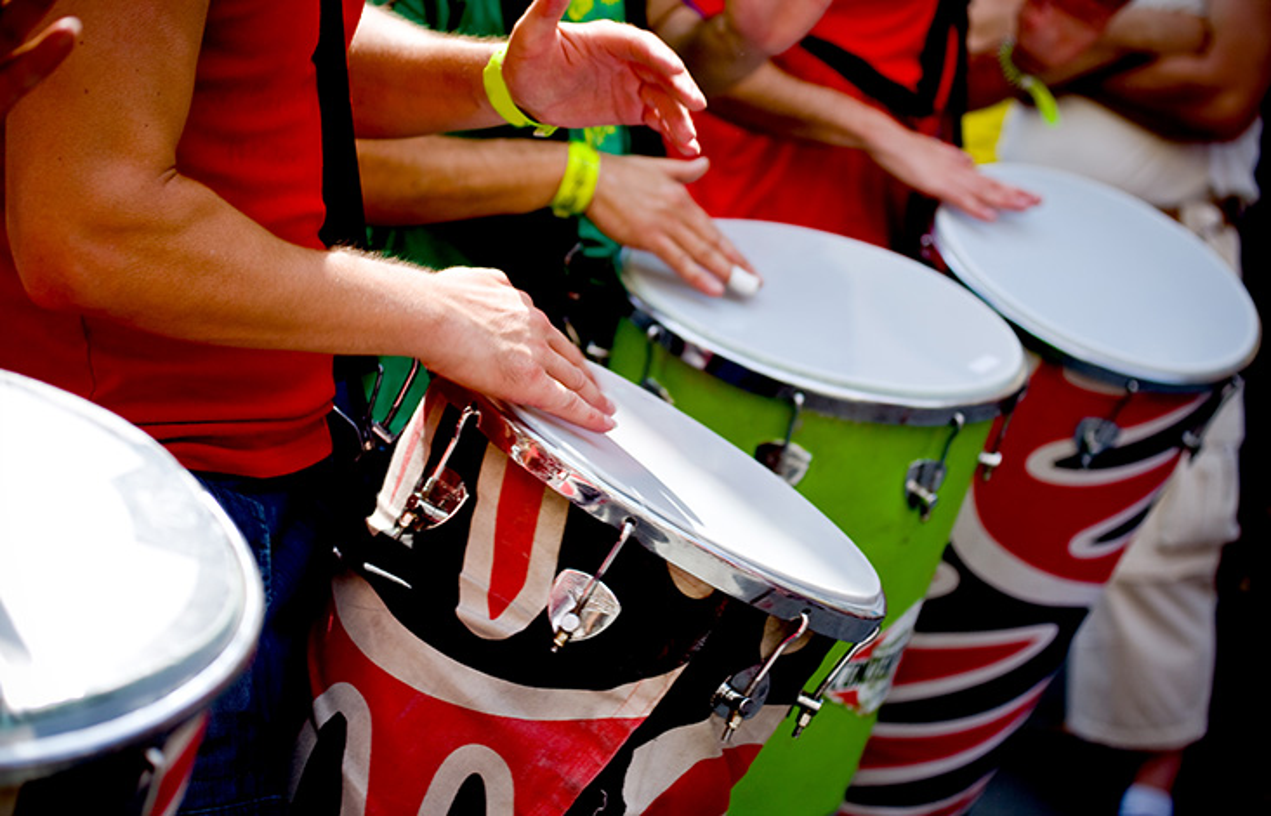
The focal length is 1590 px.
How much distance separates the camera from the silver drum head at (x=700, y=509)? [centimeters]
Around 111.4 centimeters
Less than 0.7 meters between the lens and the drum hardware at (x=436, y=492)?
No
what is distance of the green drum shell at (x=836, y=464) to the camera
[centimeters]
Around 136.2 centimeters
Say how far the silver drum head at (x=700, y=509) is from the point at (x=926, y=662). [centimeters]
Around 83.3 centimeters
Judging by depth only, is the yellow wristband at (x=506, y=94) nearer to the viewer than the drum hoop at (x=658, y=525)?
No
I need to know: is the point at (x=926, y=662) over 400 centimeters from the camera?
No
